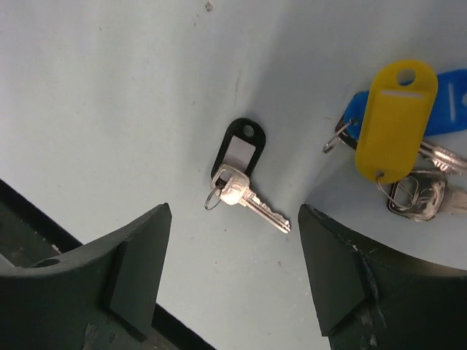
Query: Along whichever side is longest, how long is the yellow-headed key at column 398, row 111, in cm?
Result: approximately 4.8 centimeters
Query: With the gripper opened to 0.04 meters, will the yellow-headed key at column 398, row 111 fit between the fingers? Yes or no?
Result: yes
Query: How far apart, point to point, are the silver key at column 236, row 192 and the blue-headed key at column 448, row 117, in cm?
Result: approximately 10.0 centimeters
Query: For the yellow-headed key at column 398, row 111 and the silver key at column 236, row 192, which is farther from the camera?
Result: the silver key
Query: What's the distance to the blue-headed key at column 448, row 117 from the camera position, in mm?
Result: approximately 103 millimeters
